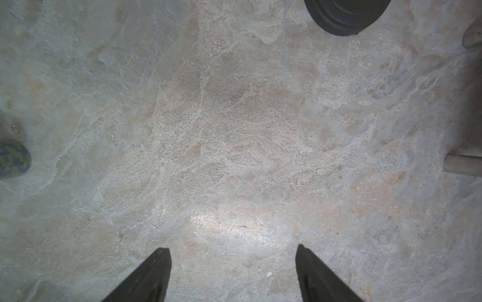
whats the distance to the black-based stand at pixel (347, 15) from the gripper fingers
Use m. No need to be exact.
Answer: 0.25 meters
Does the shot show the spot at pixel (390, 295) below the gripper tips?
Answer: yes
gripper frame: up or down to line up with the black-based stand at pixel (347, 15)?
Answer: up
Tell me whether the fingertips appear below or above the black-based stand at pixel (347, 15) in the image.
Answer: below
